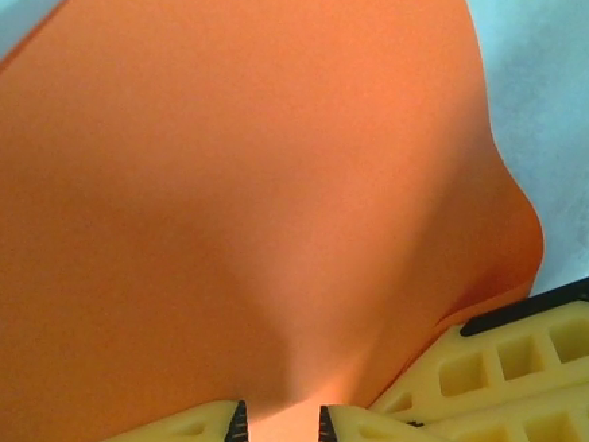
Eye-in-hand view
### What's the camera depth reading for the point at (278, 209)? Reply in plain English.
It's 88 mm away.

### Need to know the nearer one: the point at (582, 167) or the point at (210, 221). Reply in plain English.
The point at (210, 221) is closer to the camera.

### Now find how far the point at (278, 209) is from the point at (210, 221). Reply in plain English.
Best guess: 12 mm.

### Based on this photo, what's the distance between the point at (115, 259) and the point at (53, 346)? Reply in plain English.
My estimate is 14 mm.

